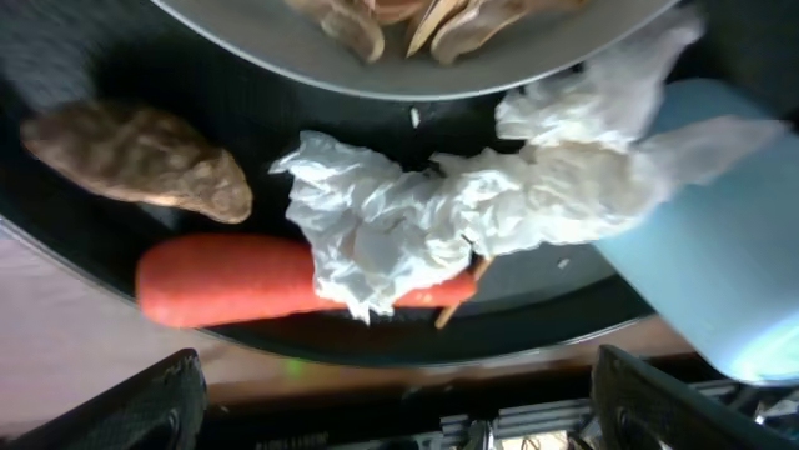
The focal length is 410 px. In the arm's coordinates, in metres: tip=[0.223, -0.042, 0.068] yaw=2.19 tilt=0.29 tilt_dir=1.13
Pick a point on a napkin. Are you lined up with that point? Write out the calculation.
Napkin: pixel (412, 218)
Going straight down, the gripper lands at: (375, 209)
Gap right in the image ≈ 0.013 m
Gap up in the image ≈ -0.004 m
Image right, in the arm's axes = (cos(yaw), sin(yaw)) = (cos(2.19), sin(2.19)) = (-0.580, 0.814)
Image up, in the arm's axes = (-sin(yaw), cos(yaw)) = (-0.814, -0.580)
Move = gap right · image right + gap up · image up = 0.013 · (-0.580, 0.814) + (-0.004) · (-0.814, -0.580) = (-0.004, 0.013) m
New position = tip + move = (0.223, -0.042) + (-0.004, 0.013) = (0.219, -0.029) m
Distance to move = √((-0.004)² + 0.013²) = 0.014 m
Lined up (within 0.02 m)? 0.014 < 0.02, so yes
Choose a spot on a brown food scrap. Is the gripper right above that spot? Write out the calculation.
Brown food scrap: pixel (139, 154)
Going straight down, the gripper lands at: (375, 209)
Gap right in the image ≈ -0.065 m
Gap up in the image ≈ 0.030 m
Image right, in the arm's axes = (cos(yaw), sin(yaw)) = (cos(2.19), sin(2.19)) = (-0.580, 0.814)
Image up, in the arm's axes = (-sin(yaw), cos(yaw)) = (-0.814, -0.580)
Move = gap right · image right + gap up · image up = -0.065 · (-0.580, 0.814) + 0.030 · (-0.814, -0.580) = (0.013, -0.070) m
New position = tip + move = (0.223, -0.042) + (0.013, -0.070) = (0.236, -0.112) m
Distance to move = √(0.013² + (-0.070)²) = 0.071 m
Lined up (within 0.02 m)? 0.071 ≥ 0.02, so no
